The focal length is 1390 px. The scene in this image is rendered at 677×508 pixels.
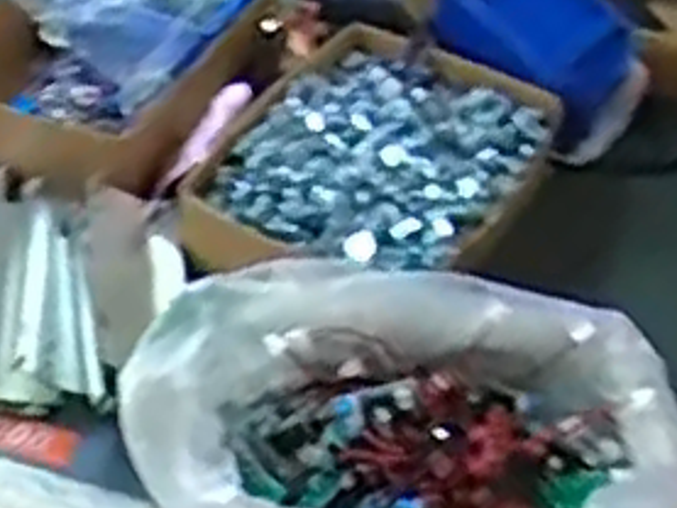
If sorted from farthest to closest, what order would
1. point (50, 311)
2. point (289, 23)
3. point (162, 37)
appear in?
point (289, 23), point (162, 37), point (50, 311)

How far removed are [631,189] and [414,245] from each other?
0.234 m

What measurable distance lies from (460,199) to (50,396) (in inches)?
12.24

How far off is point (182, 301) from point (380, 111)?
10.63 inches

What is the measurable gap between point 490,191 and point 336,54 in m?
0.181

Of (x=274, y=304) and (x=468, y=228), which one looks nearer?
(x=274, y=304)

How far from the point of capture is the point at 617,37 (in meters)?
1.048

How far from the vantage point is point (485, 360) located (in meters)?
0.890

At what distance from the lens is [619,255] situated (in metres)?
1.118

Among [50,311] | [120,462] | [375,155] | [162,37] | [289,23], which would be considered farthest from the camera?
[289,23]

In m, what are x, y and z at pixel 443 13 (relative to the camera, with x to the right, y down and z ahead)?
(0.083, -0.191, 1.113)

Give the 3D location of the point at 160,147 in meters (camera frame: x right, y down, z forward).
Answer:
(-0.132, -0.079, 1.020)

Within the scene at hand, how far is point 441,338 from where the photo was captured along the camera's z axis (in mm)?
843

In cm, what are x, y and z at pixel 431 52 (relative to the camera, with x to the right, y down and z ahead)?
(7.4, -16.2, 112.2)

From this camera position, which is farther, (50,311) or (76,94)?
(76,94)

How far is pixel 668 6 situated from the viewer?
127.3 cm

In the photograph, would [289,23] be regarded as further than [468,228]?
Yes

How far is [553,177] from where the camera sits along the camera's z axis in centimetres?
110.9

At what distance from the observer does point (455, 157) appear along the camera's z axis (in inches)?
38.93

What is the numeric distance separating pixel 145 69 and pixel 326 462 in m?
0.403

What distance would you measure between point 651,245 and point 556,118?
13.4 cm

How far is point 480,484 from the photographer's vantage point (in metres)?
0.807

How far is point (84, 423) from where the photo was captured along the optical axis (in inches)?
33.30
